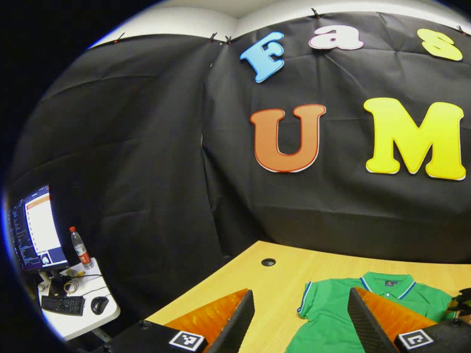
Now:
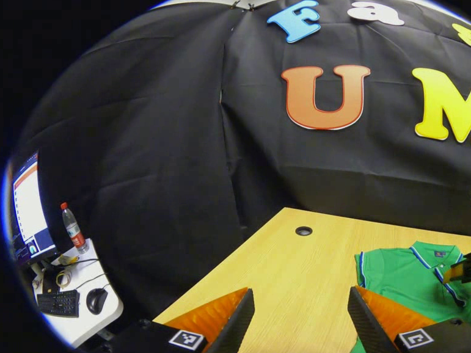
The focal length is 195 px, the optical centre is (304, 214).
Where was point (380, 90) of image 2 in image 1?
[335, 128]
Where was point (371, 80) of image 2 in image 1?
[326, 119]
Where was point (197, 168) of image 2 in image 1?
[183, 205]
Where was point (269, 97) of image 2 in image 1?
[241, 142]
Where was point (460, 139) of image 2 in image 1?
[412, 170]
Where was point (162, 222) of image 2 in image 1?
[155, 249]
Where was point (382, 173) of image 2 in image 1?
[337, 209]
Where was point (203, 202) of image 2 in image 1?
[189, 234]
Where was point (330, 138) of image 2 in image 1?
[292, 179]
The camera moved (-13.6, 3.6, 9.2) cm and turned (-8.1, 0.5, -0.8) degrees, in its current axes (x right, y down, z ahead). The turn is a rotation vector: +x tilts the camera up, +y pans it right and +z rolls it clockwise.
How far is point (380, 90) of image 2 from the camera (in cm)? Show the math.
In image 1: (335, 128)
Lens distortion: too large to triangulate
Estimated depth ~ 46.8 cm
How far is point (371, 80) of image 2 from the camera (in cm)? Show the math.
In image 1: (326, 119)
Lens distortion: too large to triangulate
Estimated depth ~ 46.5 cm
